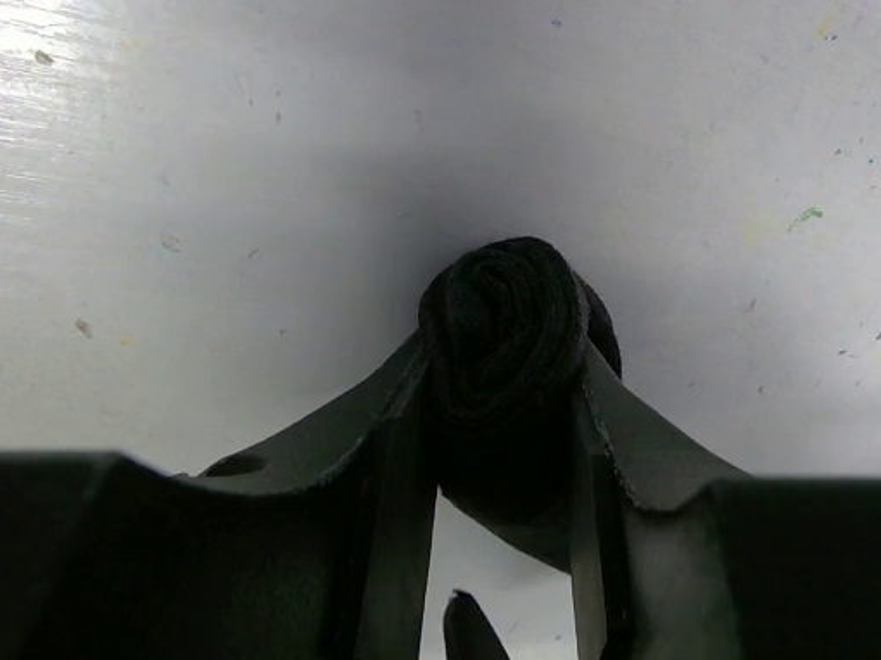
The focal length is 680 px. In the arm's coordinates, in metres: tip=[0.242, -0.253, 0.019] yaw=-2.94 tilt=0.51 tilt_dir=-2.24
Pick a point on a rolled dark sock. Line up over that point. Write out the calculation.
Rolled dark sock: at (501, 315)
Going straight down, the gripper lands at: (487, 313)
Offset right in the image ≈ -0.006 m (measured parallel to the ground, though from here the point appears right of the landing spot)
Offset up in the image ≈ 0.017 m
Image right, in the arm's axes = (cos(yaw), sin(yaw)) = (cos(-2.94), sin(-2.94)) = (-0.980, -0.200)
Image up, in the arm's axes = (-sin(yaw), cos(yaw)) = (0.200, -0.980)
Move = offset right × image right + offset up × image up = -0.006 × (-0.980, -0.200) + 0.017 × (0.200, -0.980) = (0.009, -0.015) m
Goal = tip + move = (0.242, -0.253) + (0.009, -0.015) = (0.251, -0.268) m
Length of the move = √(0.009² + (-0.015)²) = 0.017 m
Lined up to begin with (within 0.02 m)? 0.017 < 0.02, so yes
